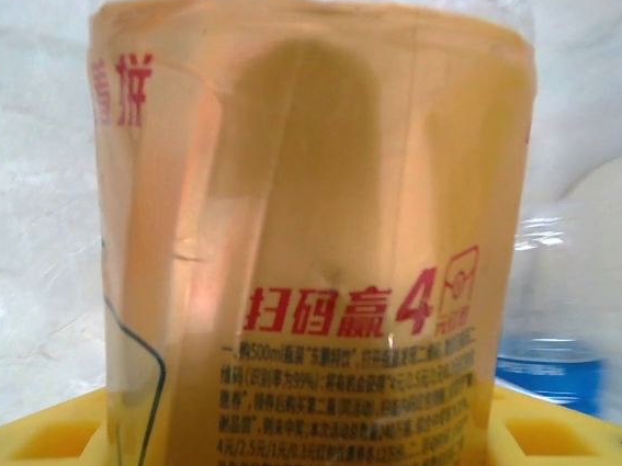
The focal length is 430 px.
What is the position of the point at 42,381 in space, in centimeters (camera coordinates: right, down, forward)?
(-11.7, 6.5, 18.2)

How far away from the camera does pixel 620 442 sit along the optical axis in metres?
0.07

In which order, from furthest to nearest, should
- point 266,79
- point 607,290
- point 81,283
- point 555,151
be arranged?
point 555,151 > point 607,290 > point 81,283 > point 266,79

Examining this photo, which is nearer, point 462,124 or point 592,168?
point 462,124

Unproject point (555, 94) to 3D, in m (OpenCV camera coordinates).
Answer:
(0.157, -0.089, 0.279)

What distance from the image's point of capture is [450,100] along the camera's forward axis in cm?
6.0

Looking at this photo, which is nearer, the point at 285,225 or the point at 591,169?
the point at 285,225

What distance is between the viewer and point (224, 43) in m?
0.06

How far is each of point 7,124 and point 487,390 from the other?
21.2cm

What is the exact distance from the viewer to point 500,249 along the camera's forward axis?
0.217 feet

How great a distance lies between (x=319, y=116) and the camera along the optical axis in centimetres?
5.7

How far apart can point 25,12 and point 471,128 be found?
216 millimetres

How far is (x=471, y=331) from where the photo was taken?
6.5cm

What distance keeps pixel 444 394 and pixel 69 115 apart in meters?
0.20

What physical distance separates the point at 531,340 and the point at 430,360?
0.17 m

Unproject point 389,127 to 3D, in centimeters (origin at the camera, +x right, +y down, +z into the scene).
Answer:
(1.1, -1.4, 5.8)

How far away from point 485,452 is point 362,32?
6.5cm

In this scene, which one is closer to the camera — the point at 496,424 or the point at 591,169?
the point at 496,424

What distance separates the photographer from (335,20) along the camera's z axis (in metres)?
0.06

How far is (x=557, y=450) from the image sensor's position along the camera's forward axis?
71mm

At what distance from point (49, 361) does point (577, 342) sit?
0.24 metres

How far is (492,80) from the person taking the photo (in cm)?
6.2

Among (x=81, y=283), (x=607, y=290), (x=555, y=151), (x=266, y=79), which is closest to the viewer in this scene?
(x=266, y=79)
